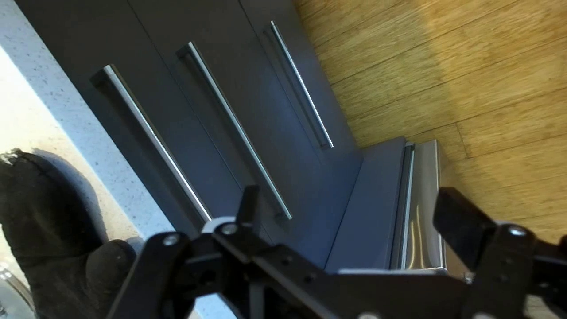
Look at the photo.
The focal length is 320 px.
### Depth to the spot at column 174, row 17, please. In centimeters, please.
about 51.2 cm

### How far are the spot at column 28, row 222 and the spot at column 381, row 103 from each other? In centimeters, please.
about 99.5 cm

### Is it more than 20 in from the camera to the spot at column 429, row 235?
yes

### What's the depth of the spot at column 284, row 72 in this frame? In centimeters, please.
about 78.9 cm

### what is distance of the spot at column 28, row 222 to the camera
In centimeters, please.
about 33.3 cm

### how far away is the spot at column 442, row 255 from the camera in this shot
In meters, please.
about 0.597 m

